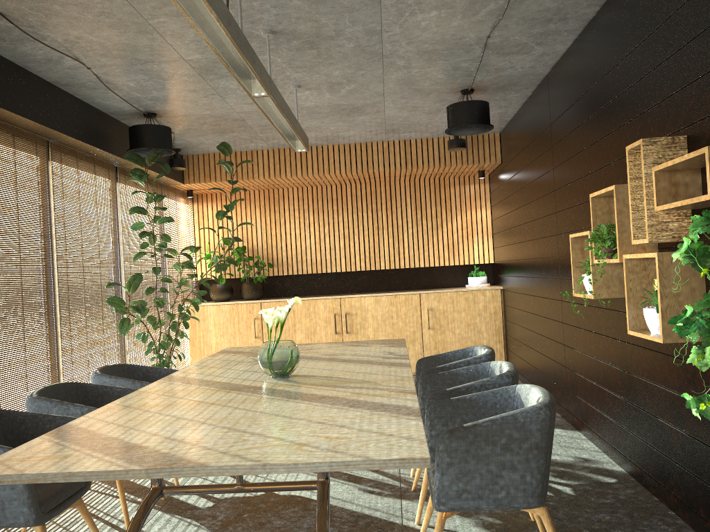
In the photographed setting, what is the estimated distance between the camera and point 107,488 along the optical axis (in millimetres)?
4954

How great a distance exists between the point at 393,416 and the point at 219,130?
5697 mm

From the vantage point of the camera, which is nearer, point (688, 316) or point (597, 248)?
point (688, 316)

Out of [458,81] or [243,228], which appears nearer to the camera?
[458,81]

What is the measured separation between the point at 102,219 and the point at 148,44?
9.03 feet

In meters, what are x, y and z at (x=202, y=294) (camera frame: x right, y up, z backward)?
(-1.92, -0.35, -7.74)

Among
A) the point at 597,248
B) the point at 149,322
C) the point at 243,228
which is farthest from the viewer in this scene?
the point at 243,228

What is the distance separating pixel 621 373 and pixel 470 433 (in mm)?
2187

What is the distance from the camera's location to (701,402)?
200cm

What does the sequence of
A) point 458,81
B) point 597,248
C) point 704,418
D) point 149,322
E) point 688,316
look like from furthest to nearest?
point 149,322
point 458,81
point 597,248
point 704,418
point 688,316

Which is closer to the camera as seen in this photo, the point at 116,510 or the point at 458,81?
the point at 116,510

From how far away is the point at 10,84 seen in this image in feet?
16.2

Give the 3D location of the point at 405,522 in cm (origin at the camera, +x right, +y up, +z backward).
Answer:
(33, -164, -393)

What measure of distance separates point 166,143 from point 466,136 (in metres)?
4.31

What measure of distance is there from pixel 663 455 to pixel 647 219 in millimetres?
1611

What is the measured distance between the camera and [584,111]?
5081mm

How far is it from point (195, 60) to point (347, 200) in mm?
5232

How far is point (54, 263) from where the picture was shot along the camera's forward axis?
594 cm

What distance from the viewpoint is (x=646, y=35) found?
151 inches

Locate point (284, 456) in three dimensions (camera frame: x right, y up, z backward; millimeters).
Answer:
(-270, -734, -2362)

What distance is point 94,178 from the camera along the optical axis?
6.82 m

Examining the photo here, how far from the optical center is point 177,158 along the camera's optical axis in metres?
8.53

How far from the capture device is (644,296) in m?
3.77
